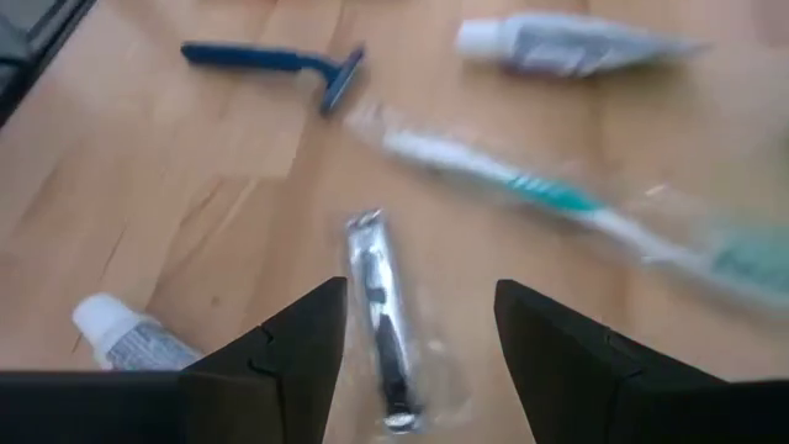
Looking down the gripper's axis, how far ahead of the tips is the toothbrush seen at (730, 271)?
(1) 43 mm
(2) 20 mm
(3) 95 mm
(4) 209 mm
(2)

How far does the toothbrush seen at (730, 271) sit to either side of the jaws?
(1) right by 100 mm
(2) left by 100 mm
(1)

